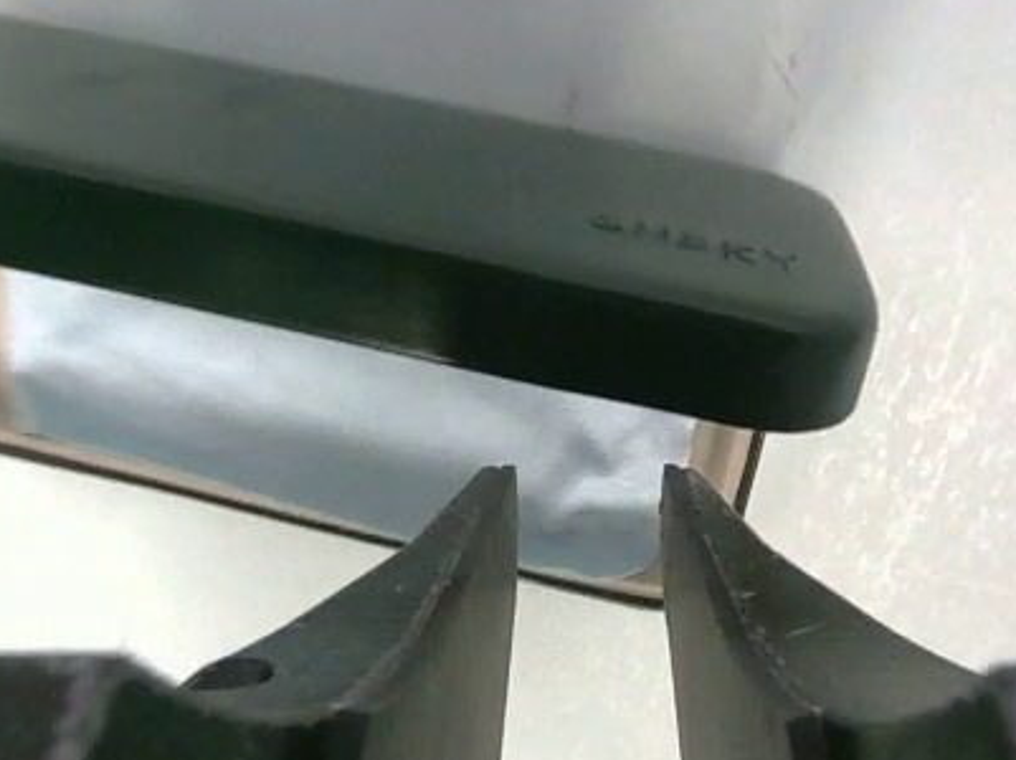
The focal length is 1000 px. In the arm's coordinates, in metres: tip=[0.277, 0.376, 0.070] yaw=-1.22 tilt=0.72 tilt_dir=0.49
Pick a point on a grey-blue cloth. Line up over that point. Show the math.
Grey-blue cloth: pixel (254, 399)
Spot straight below the gripper: (618, 428)
Error right in the image ≈ -0.071 m
Error up in the image ≈ 0.006 m
Image right, in the arm's axes = (cos(yaw), sin(yaw)) = (cos(-1.22), sin(-1.22)) = (0.344, -0.939)
Image up, in the arm's axes = (-sin(yaw), cos(yaw)) = (0.939, 0.344)
Move = error right · image right + error up · image up = -0.071 · (0.344, -0.939) + 0.006 · (0.939, 0.344) = (-0.019, 0.069) m
New position = tip + move = (0.277, 0.376) + (-0.019, 0.069) = (0.258, 0.445) m
Distance to move = √((-0.019)² + 0.069²) = 0.072 m
Lined up to begin with (within 0.02 m)? 0.072 ≥ 0.02, so no
